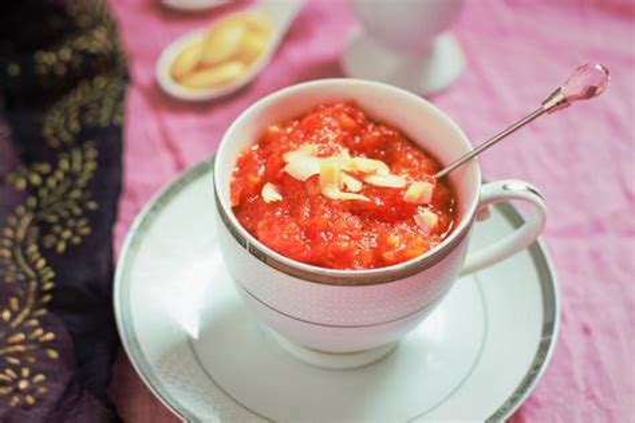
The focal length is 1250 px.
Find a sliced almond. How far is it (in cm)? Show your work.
Location: (213, 75)
Opposite edges: (181, 83), (244, 67)
Size in the image = √((244 - 181)² + (83 - 67)²) = 65 px
Real size ≈ 2.5 cm
Distance = focal length × real size / size in the image = 1250 × 2.5 / 65 = 48.1 cm
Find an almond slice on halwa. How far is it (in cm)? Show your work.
Location: (334, 182)
Opposite edges: (320, 162), (359, 200)
Size in the image = √((359 - 320)² + (200 - 162)²) = 54 px
Real size ≈ 1.5 cm
Distance = focal length × real size / size in the image = 1250 × 1.5 / 54 = 34.7 cm
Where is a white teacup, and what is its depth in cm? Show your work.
Location: (370, 293)
Opposite edges: (257, 315), (469, 149)
Size in the image = √((469 - 257)² + (315 - 149)²) = 269 px
Real size ≈ 7.6 cm
Distance = focal length × real size / size in the image = 1250 × 7.6 / 269 = 35.3 cm
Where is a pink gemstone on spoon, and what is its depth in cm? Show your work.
Location: (586, 83)
Opposite edges: (564, 95), (607, 70)
Size in the image = √((607 - 564)² + (95 - 70)²) = 50 px
Real size ≈ 1.4 cm
Distance = focal length × real size / size in the image = 1250 × 1.4 / 50 = 35.0 cm
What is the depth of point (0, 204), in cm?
41.9
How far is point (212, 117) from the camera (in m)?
0.475
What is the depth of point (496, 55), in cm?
50.5
